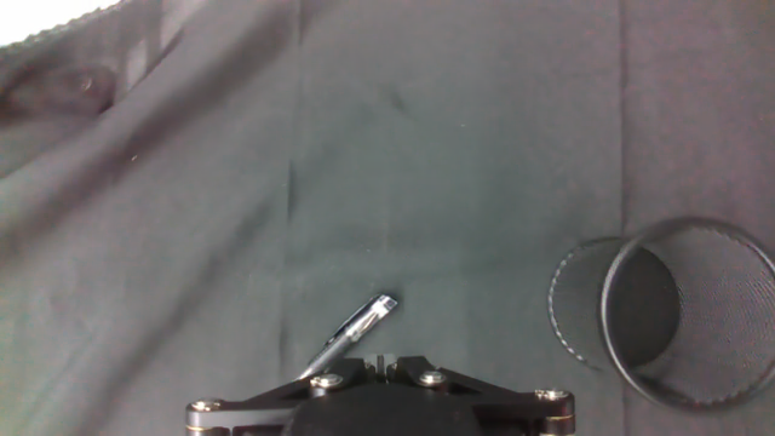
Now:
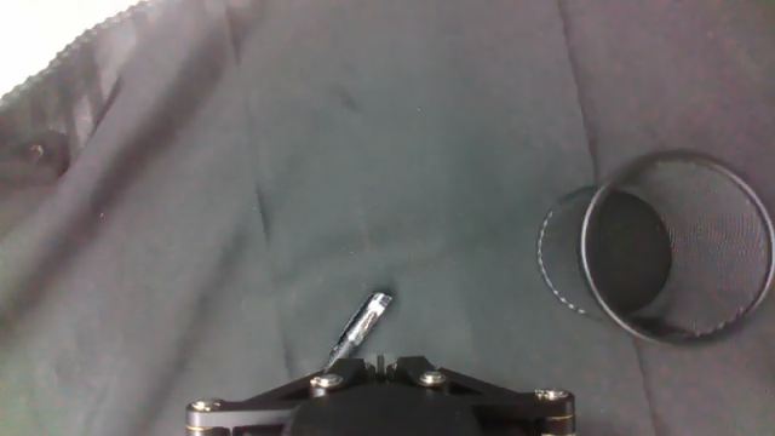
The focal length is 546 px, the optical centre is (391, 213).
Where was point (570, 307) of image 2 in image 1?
[570, 350]
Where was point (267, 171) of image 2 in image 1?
[303, 152]
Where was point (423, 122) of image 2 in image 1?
[464, 140]
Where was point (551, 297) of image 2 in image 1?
[553, 337]
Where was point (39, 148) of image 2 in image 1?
[88, 79]
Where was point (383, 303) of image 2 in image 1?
[387, 306]
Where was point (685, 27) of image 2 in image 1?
[737, 105]
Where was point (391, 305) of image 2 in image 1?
[395, 310]
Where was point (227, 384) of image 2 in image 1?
[218, 353]
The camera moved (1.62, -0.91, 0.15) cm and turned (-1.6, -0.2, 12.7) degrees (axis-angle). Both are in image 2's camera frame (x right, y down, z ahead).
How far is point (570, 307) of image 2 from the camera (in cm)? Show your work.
In image 1: (570, 350)
Lens distortion: small
Corrected for the turn = (570, 350) rotated by (1.6, 0.2, -12.7) degrees = (595, 292)
Shift in x = 595 − 570 = 25 px
Pixels from centre = 595 − 391 = 204 px
Depth = (focal length × move right − pixels from centre × move ahead) ÷ shift = (546 × 1.62 − 204 × 0.15) ÷ 25 = (884.52 − 30.6) ÷ 25 = 853.92 ÷ 25 = 34.2 cm
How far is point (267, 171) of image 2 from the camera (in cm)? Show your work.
In image 1: (303, 152)
Lens distortion: small
Corrected for the turn = (303, 152) rotated by (1.6, 0.2, -12.7) degrees = (292, 157)
Shift in x = 292 − 267 = 25 px
Pixels from centre = 292 − 391 = -99 px
Depth = (focal length × move right − pixels from centre × move ahead) ÷ shift = (546 × 1.62 − (-99) × 0.15) ÷ 25 = (884.52 − (-14.85)) ÷ 25 = 899.37 ÷ 25 = 36.0 cm
